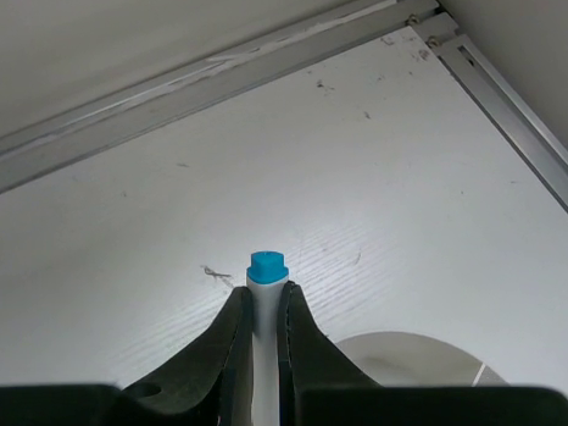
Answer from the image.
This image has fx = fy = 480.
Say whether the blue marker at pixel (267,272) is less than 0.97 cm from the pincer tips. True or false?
false

